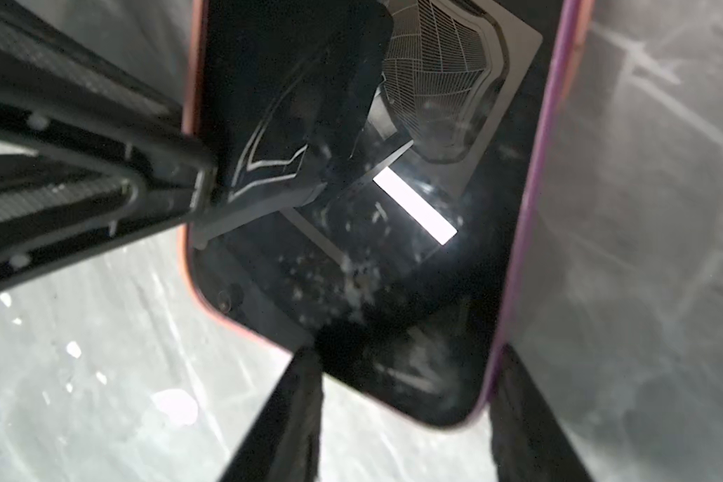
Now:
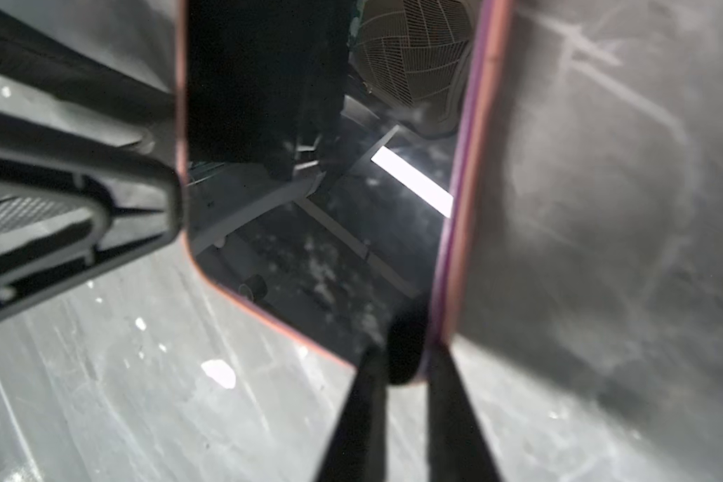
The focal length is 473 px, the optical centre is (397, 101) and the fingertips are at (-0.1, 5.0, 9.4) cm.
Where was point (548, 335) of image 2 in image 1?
[578, 351]
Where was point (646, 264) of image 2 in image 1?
[686, 279]
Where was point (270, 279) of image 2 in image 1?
[248, 291]
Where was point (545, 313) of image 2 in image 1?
[577, 327]
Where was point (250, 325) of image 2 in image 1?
[225, 349]
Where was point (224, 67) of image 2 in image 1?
[241, 53]
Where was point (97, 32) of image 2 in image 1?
out of view
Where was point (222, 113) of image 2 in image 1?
[231, 104]
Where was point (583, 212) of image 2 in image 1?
[627, 226]
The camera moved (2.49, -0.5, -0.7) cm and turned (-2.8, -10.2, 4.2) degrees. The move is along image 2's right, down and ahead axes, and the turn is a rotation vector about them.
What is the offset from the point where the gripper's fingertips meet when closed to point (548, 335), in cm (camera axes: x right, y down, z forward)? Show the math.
Same point in image 1: (578, 351)
Lens distortion: small
Corrected for the turn = (578, 351) rotated by (2.8, 10.2, -4.2) degrees = (696, 326)
Parallax in x = 696 - 548 = 148 px
Pixels from centre = 696 - 397 = 299 px
Depth = (focal length * move right - pixels from centre * move ahead) / parallax = (473 * 2.49 - 299 * (-0.7)) / 148 = (1177.77 - (-209.3)) / 148 = 1387.07 / 148 = 9.4 cm
Right of the camera ~ 3.0 cm
Down from the camera ~ 4.4 cm
Offset = (right, down, depth) - fingertips = (3.0, 4.4, 9.4) - (-0.1, 5.0, 9.4) = (3.1, -0.6, 0.0) cm
Between the fingers? maybe
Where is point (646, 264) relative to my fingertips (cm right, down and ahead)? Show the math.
Same point in image 1: (686, 279)
Lens distortion: small
Corrected for the turn = (686, 279) rotated by (2.8, 10.2, -4.2) degrees = (824, 249)
Parallax in x = 824 - 646 = 178 px
Pixels from centre = 824 - 397 = 427 px
Depth = (focal length * move right - pixels from centre * move ahead) / parallax = (473 * 2.49 - 427 * (-0.7)) / 178 = (1177.77 - (-298.9)) / 178 = 1476.67 / 178 = 8.3 cm
Right of the camera ~ 4.4 cm
Down from the camera ~ 2.7 cm
Offset = (right, down, depth) - fingertips = (4.4, 2.7, 8.3) - (-0.1, 5.0, 9.4) = (4.5, -2.3, -1.1) cm
Between the fingers? no
